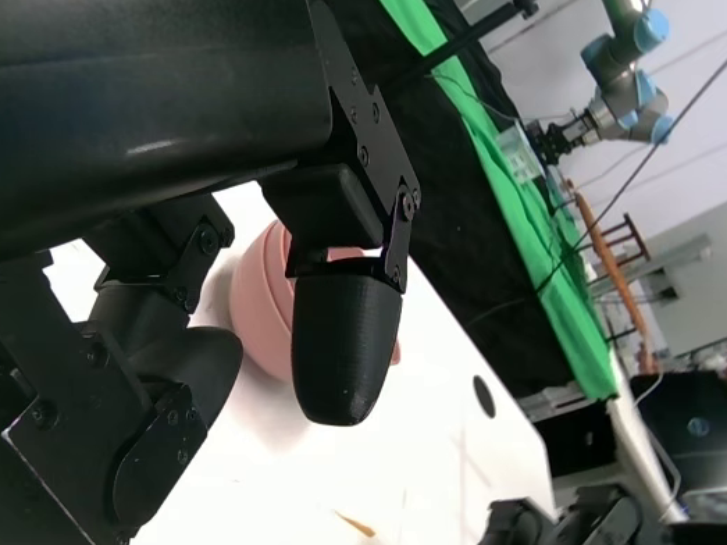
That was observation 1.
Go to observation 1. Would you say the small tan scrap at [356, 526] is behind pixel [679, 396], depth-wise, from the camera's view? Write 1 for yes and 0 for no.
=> 0
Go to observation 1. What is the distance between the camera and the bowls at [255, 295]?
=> approx. 0.321 m
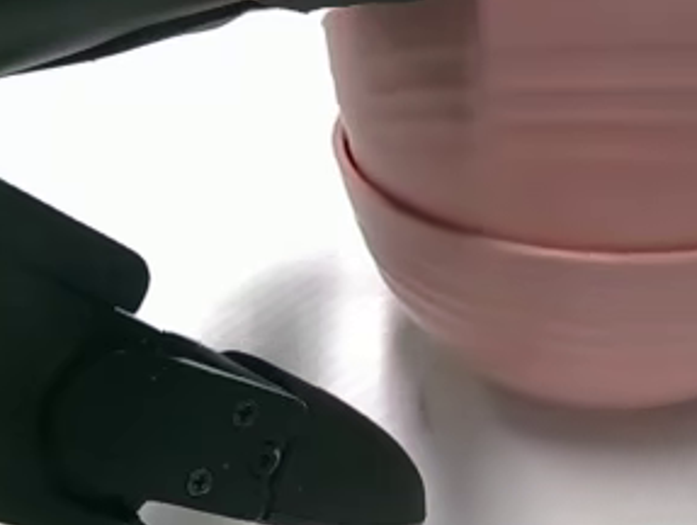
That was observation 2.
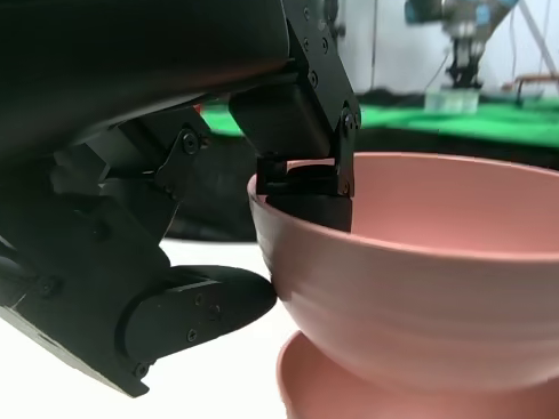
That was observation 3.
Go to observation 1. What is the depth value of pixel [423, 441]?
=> approx. 0.508 m
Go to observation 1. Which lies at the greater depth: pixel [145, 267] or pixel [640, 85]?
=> pixel [640, 85]
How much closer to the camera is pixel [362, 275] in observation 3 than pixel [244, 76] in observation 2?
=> 0.298 m
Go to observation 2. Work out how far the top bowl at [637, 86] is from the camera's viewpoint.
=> approx. 0.152 m
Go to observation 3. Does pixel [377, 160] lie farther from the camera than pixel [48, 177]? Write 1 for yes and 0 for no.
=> 1
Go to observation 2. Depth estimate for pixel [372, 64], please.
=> approx. 0.169 m
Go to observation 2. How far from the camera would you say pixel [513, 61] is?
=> approx. 0.154 m
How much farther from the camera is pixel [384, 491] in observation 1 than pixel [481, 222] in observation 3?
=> 0.236 m
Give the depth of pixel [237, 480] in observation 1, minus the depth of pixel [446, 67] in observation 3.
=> -0.934 m
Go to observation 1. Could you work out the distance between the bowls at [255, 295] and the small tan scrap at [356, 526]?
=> approx. 0.178 m
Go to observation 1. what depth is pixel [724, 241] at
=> approx. 1.553 m
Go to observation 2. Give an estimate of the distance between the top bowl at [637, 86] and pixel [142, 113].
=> approx. 0.261 m
